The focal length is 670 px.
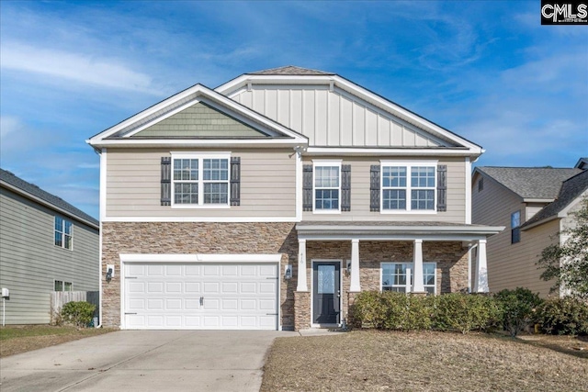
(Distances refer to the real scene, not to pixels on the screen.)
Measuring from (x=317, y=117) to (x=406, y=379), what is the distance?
499 inches

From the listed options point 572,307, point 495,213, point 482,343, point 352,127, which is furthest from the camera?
point 495,213

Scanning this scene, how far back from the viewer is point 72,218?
28156 mm

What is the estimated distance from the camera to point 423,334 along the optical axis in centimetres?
1730

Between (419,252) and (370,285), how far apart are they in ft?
6.34

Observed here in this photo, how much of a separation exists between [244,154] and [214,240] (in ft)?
9.21

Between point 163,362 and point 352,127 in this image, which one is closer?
point 163,362

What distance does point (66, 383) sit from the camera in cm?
1137

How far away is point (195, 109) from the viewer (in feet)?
69.2

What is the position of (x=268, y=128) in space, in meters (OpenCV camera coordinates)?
(-0.78, -2.10, 20.75)

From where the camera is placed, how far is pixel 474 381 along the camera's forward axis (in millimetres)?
10906

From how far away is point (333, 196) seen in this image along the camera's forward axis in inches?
849

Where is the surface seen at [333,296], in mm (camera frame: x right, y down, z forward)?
(1224, 3169, 21016)

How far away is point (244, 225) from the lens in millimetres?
20656

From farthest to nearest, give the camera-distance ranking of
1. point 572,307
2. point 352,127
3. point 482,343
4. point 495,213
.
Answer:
1. point 495,213
2. point 352,127
3. point 572,307
4. point 482,343

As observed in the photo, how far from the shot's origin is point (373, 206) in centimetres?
2142

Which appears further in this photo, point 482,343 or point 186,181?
point 186,181

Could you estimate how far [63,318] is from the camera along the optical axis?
21172 mm

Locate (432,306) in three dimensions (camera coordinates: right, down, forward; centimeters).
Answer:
(377, 301, 1830)

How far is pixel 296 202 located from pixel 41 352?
8724mm

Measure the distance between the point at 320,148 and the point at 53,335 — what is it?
9.67 meters

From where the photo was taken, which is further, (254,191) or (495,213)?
(495,213)

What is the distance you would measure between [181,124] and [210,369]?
33.8 feet
